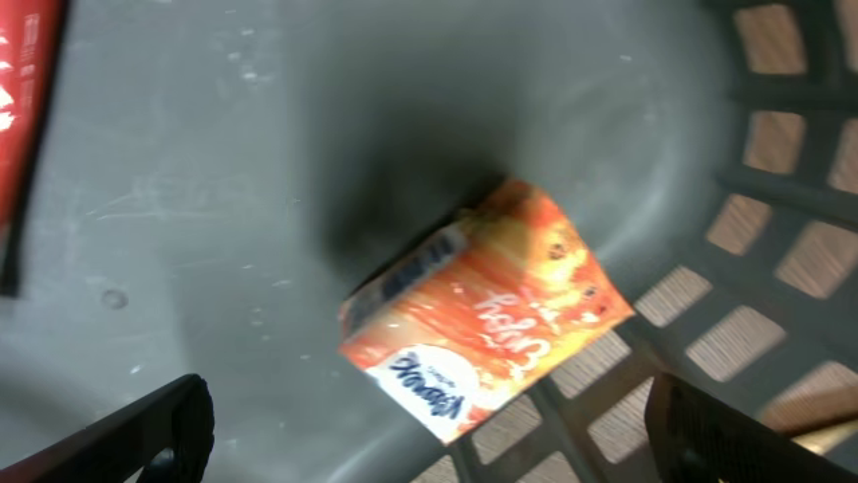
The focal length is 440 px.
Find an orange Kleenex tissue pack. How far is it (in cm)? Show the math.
Pixel: (496, 301)
Edge pixels: (378, 384), (581, 239)
Size in pixels = √((581 - 378)² + (384 - 239)²) = 249 px
True size ≈ 7.0 cm
Distance = focal length × true size / size in pixels = 440 × 7.0 / 249 = 12.4 cm
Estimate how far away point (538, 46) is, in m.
0.121
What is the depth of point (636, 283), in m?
0.148
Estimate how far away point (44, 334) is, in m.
0.130
